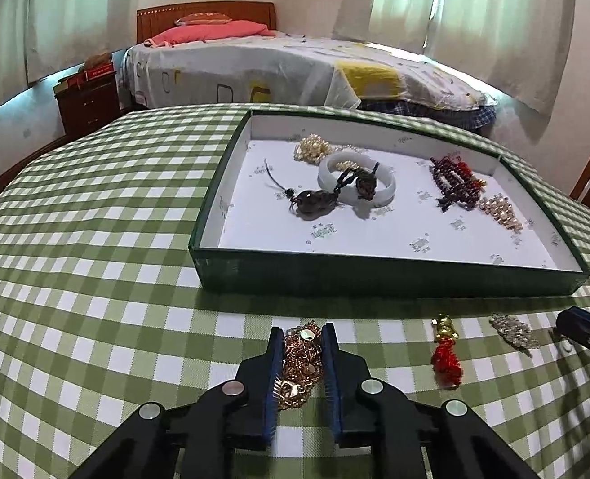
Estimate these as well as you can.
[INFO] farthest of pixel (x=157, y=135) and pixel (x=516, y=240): pixel (x=157, y=135)
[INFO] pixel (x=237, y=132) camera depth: 23 cm
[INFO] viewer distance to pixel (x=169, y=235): 18 cm
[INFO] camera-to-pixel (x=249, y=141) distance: 28 cm
